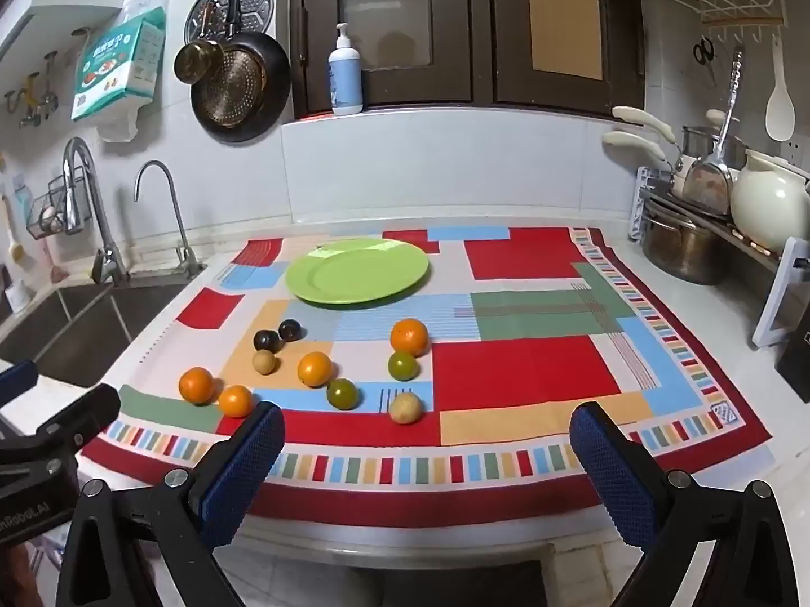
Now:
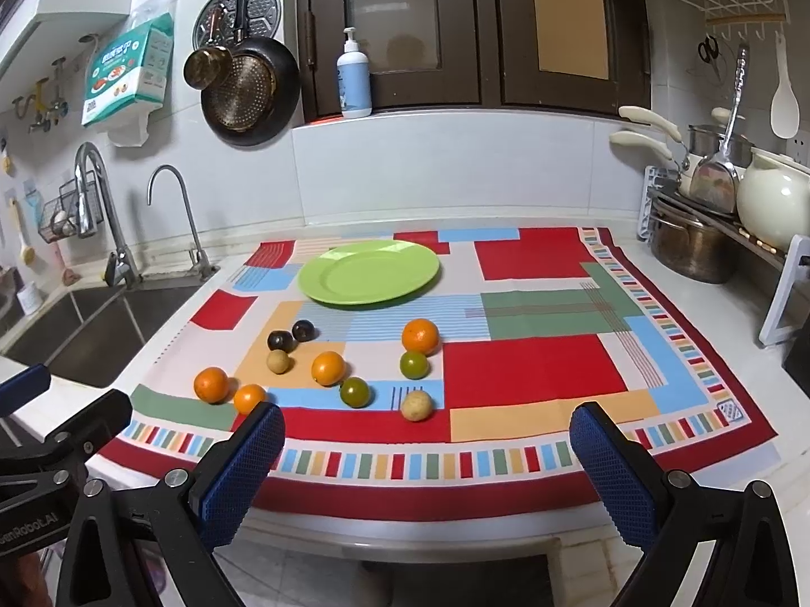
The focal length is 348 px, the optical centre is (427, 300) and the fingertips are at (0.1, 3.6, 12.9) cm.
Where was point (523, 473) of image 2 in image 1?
[516, 477]
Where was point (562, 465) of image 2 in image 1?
[555, 469]
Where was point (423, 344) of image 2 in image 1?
[412, 345]
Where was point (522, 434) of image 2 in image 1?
[513, 438]
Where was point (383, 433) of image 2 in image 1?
[371, 436]
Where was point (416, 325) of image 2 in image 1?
[405, 325]
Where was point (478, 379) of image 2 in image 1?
[468, 380]
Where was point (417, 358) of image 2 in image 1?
[406, 359]
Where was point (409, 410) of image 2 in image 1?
[397, 412]
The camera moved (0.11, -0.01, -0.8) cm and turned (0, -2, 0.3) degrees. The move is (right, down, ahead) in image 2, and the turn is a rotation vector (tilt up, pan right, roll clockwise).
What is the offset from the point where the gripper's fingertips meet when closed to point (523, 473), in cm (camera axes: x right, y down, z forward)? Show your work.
In image 1: (516, 477)
Lens distortion: too large to triangulate
Depth: about 23.9 cm
Right of the camera: about 7.5 cm
Down from the camera: about 13.4 cm
Offset = (right, down, depth) - fingertips = (7.5, 13.4, 23.9) - (0.1, 3.6, 12.9) = (7.4, 9.8, 11.0) cm
Between the fingers? no
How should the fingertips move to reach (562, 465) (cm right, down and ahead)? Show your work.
In image 1: (555, 469)
Lens distortion: too large to triangulate
Depth: about 24.0 cm
Right of the camera: about 10.8 cm
Down from the camera: about 13.1 cm
Offset = (right, down, depth) - fingertips = (10.8, 13.1, 24.0) - (0.1, 3.6, 12.9) = (10.7, 9.5, 11.1) cm
Between the fingers? no
